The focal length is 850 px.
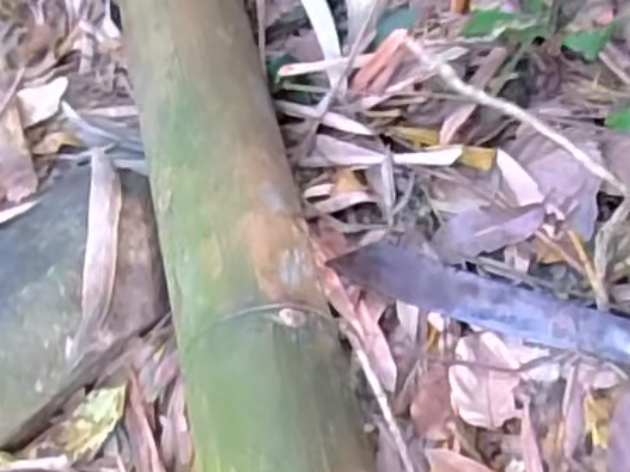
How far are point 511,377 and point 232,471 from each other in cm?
22.5

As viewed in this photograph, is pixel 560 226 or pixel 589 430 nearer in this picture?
pixel 589 430

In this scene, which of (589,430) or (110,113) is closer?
(589,430)

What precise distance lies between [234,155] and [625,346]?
34.1 centimetres

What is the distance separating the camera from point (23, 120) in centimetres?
93.8

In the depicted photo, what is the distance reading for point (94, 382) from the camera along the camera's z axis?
2.415ft

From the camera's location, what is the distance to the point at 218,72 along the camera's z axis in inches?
30.04

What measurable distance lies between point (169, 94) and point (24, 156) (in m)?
0.22

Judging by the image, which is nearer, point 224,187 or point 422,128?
point 224,187

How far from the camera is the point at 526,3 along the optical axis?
2.269ft

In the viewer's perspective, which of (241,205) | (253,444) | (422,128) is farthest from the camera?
(422,128)

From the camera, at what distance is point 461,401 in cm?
65.5

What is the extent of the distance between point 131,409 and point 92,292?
0.341ft

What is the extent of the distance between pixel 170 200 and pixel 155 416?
7.08 inches

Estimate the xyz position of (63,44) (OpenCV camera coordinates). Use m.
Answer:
(-0.304, -0.233, 1.023)

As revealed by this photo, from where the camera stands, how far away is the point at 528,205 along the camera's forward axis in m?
0.71

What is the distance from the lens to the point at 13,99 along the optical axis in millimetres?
934

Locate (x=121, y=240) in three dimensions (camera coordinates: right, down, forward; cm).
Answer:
(-16.8, 0.4, 73.9)

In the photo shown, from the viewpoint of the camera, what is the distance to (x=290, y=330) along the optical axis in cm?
63.8

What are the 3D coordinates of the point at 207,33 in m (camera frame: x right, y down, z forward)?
(-0.100, -0.188, 0.782)

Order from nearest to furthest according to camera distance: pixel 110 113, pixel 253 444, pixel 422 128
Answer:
pixel 253 444
pixel 422 128
pixel 110 113

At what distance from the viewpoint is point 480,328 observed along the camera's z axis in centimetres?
68.8

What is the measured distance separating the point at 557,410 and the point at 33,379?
0.41 meters
